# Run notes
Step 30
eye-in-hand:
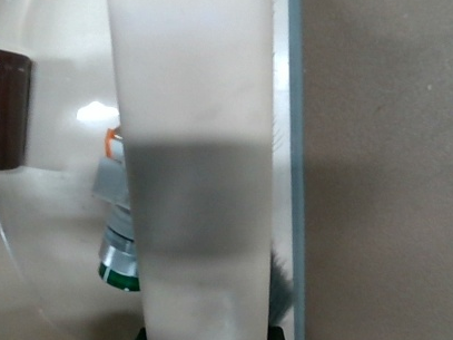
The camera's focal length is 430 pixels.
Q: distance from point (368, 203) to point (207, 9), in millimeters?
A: 98 millimeters.
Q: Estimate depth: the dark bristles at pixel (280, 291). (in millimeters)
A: 174 millimeters.
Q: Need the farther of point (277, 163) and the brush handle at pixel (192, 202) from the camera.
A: Point (277, 163).
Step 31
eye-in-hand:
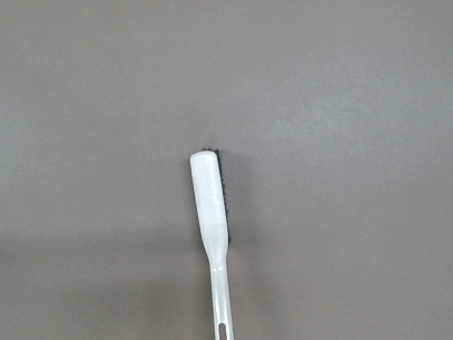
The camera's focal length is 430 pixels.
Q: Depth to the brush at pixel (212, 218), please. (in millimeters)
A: 600 millimeters.
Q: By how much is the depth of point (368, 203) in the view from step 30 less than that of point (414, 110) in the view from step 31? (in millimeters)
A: 454 millimeters.
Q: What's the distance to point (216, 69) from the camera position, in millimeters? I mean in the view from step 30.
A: 106 millimeters.
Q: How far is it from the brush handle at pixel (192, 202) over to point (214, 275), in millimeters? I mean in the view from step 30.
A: 22 millimeters.
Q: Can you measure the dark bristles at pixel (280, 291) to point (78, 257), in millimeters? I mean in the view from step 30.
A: 98 millimeters.
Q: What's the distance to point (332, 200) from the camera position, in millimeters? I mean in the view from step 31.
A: 627 millimeters.
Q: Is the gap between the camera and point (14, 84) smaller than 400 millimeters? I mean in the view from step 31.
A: No.
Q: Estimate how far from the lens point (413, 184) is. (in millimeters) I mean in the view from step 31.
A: 617 millimeters.
